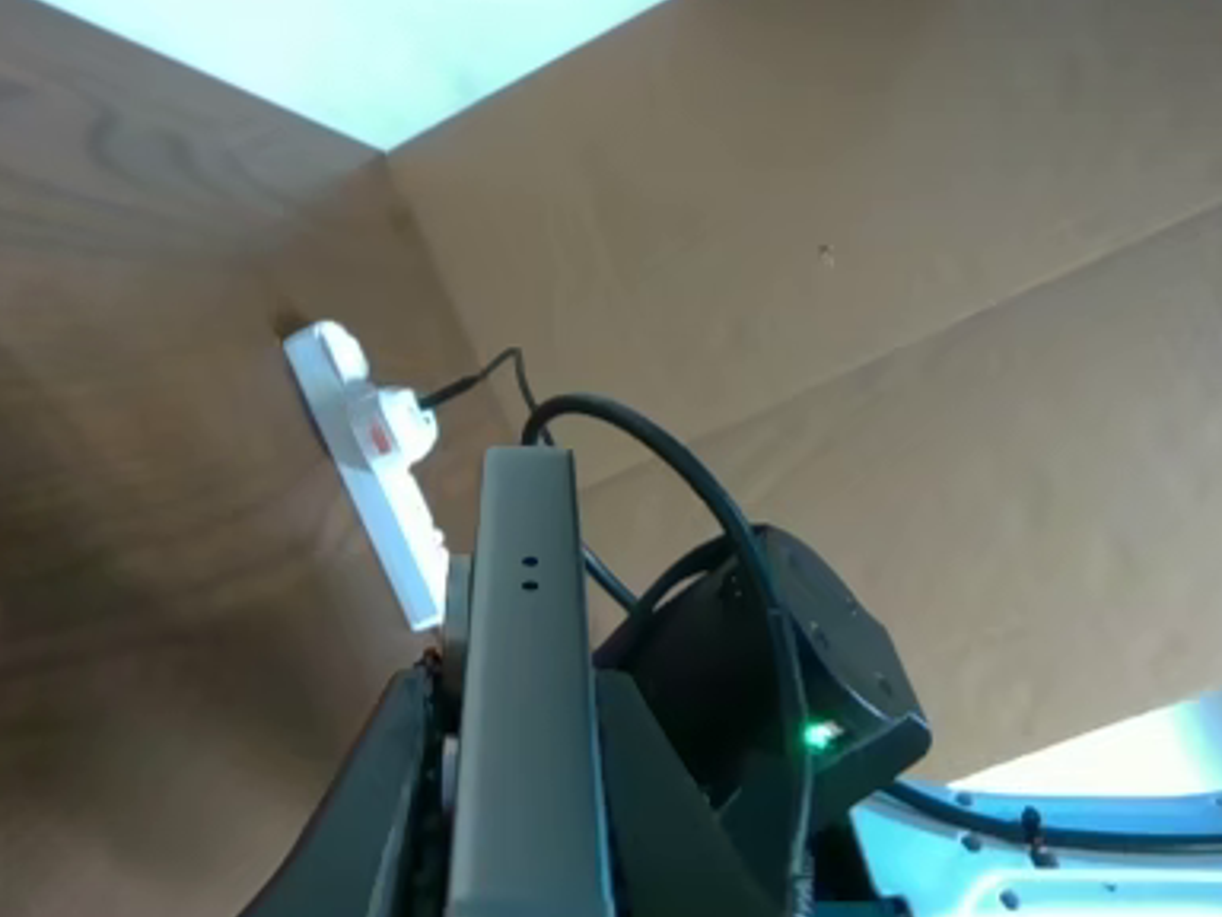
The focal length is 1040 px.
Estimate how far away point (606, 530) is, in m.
1.054
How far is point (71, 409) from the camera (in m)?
0.441
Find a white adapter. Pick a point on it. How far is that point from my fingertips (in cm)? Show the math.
Where the fingertips would meet: pixel (535, 727), depth ~ 9.5 cm
White adapter: pixel (380, 434), depth ~ 64.3 cm
Forward = object depth - fingertip depth = 64.3 - 9.5 = 54.8 cm
Right of the fingertips ~ -10.2 cm
Down from the fingertips ~ 1.2 cm
Total distance = sqrt(forward**2 + right**2 + down**2) = sqrt(54.8**2 + (-10.2)**2 + 1.2**2) = 55.8 cm
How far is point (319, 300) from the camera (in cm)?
75.7
